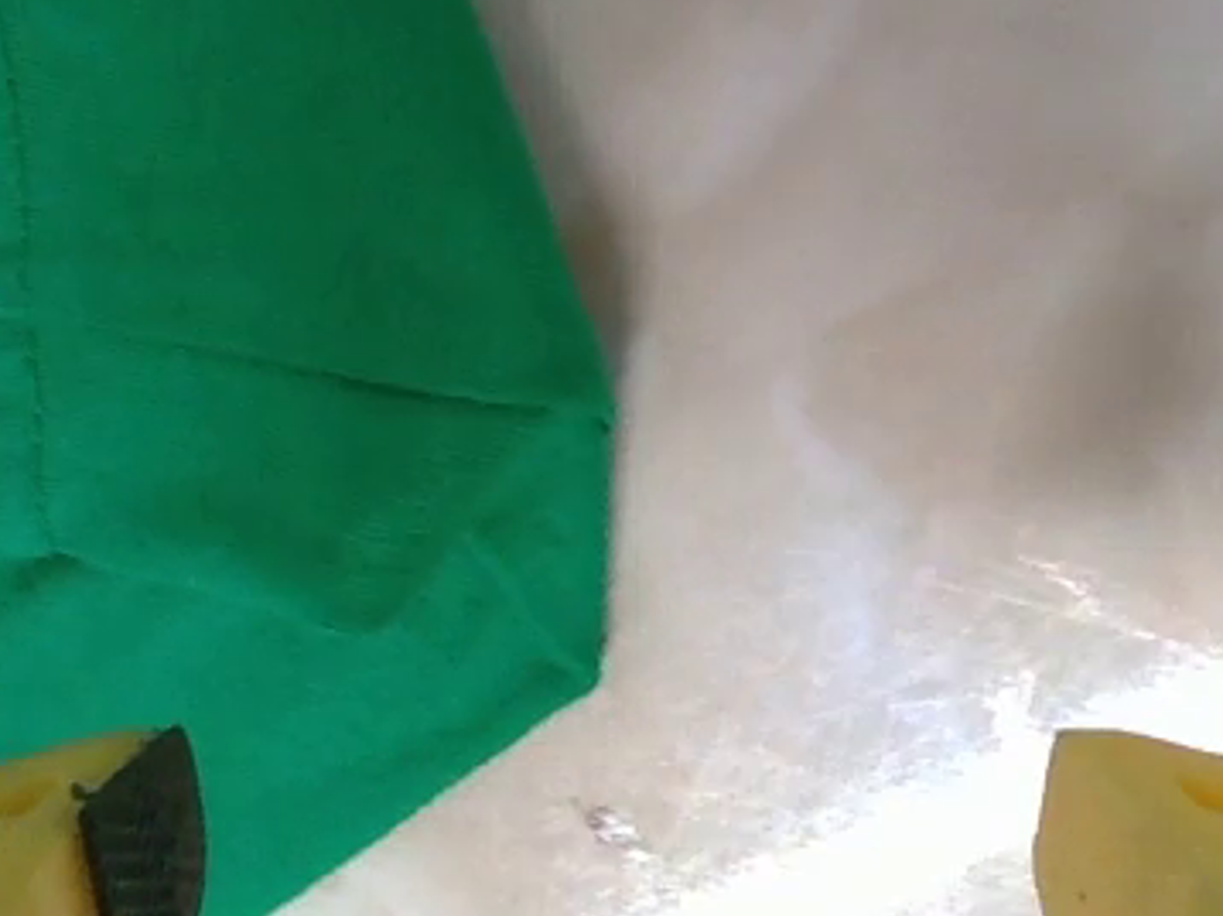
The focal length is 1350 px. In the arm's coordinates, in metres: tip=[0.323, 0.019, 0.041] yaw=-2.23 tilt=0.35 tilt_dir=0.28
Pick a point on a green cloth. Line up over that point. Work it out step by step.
Green cloth: pixel (49, 326)
Where the gripper would land: (715, 589)
Offset right in the picture ≈ -0.067 m
Offset up in the picture ≈ 0.021 m
Picture right, in the arm's axes = (cos(yaw), sin(yaw)) = (cos(-2.23), sin(-2.23)) = (-0.612, -0.790)
Picture up, in the arm's axes = (-sin(yaw), cos(yaw)) = (0.790, -0.612)
Move = offset right × picture right + offset up × picture up = -0.067 × (-0.612, -0.790) + 0.021 × (0.790, -0.612) = (0.058, 0.040) m
Goal = tip + move = (0.323, 0.019) + (0.058, 0.040) = (0.381, 0.059) m
Distance to move = √(0.058² + 0.040²) = 0.070 m
Lined up already (within 0.02 m)? 0.070 ≥ 0.02, so no
